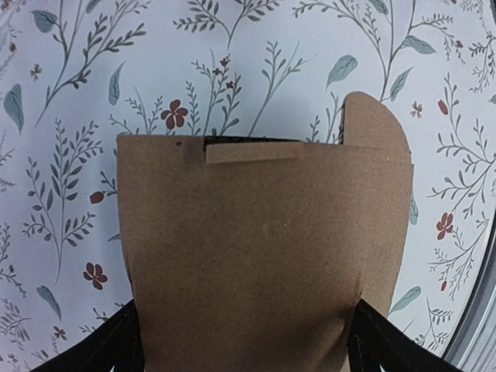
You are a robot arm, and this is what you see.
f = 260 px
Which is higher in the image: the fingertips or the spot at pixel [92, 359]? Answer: the fingertips
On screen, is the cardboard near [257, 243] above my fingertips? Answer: yes
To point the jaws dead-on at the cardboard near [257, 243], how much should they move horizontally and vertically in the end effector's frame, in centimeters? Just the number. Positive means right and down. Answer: 0.3, -3.3
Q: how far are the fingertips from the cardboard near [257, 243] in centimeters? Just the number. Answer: 3.4
